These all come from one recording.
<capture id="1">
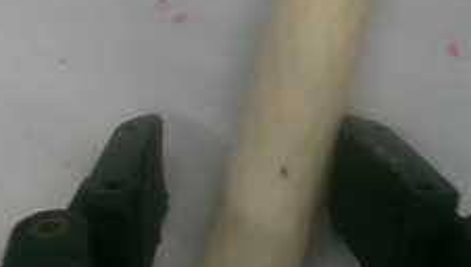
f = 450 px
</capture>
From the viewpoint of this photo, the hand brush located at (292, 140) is 8.7 cm away.
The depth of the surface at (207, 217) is 11.1 cm.
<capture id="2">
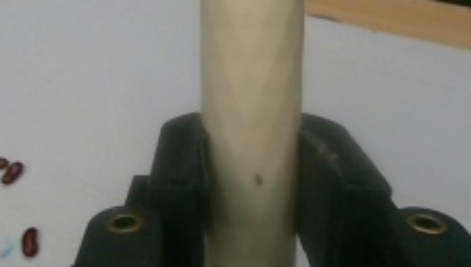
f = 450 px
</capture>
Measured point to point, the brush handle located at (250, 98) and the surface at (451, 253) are 4.4 cm apart.
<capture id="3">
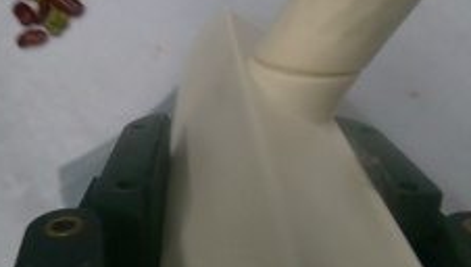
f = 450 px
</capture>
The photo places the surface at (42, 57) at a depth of 20.1 cm.
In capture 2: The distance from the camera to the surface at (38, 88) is 31.9 cm.
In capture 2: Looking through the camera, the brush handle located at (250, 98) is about 9.0 cm away.
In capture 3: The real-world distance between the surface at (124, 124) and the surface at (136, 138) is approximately 9.1 cm.
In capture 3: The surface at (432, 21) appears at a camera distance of 17.7 cm.
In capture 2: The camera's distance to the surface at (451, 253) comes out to 6.6 cm.
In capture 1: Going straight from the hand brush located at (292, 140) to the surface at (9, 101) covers 7.4 cm.
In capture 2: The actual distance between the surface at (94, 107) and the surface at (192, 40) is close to 9.8 cm.
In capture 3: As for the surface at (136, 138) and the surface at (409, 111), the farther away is the surface at (409, 111).
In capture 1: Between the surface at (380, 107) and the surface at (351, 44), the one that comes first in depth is the surface at (351, 44).
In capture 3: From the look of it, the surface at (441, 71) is 16.9 cm from the camera.
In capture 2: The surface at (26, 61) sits 34.3 cm from the camera.
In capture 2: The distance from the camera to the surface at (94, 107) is 30.6 cm.
